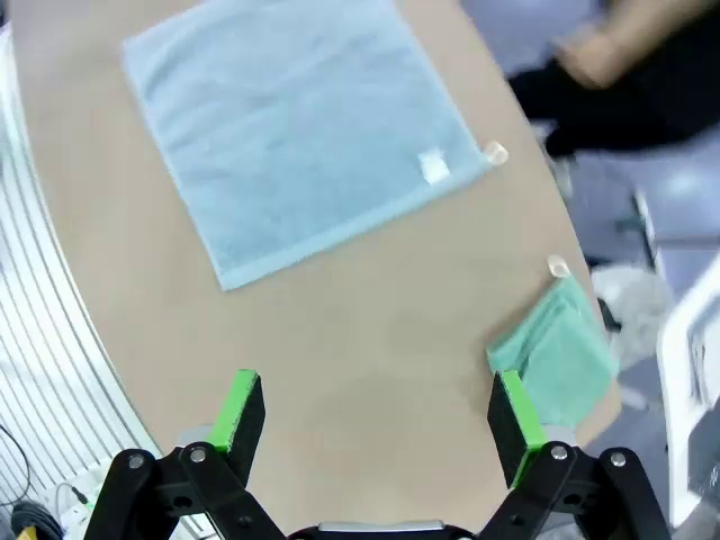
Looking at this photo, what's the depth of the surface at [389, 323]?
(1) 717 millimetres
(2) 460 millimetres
2
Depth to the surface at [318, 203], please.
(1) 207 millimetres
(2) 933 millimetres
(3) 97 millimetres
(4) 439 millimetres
4
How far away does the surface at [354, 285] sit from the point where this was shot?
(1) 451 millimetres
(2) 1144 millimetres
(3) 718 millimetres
1
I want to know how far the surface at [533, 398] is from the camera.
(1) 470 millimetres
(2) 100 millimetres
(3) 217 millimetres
1
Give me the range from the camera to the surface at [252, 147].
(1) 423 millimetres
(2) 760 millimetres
1
